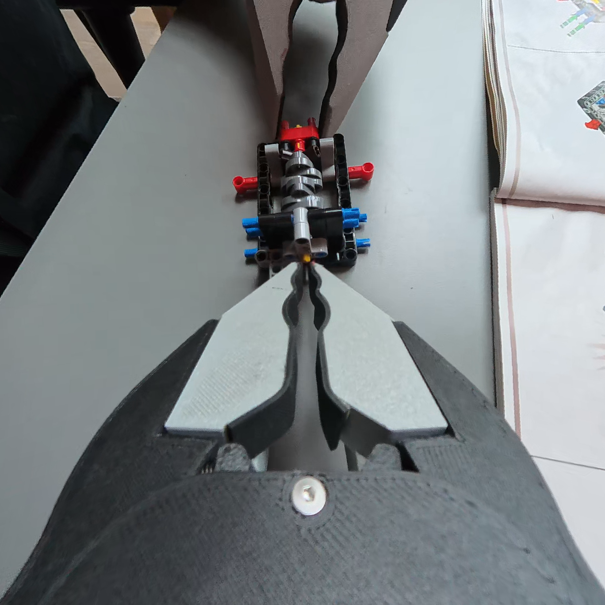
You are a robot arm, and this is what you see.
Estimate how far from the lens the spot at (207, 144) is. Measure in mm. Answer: Approx. 208 millimetres.
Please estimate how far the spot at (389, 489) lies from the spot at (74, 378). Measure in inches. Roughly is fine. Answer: Approx. 7 inches.
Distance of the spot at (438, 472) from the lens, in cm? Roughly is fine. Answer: Approx. 6 centimetres.
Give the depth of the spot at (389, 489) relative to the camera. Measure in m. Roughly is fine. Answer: Approx. 0.05 metres.
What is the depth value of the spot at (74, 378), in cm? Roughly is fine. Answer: Approx. 17 centimetres.
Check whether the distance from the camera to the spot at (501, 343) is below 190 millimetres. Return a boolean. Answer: True
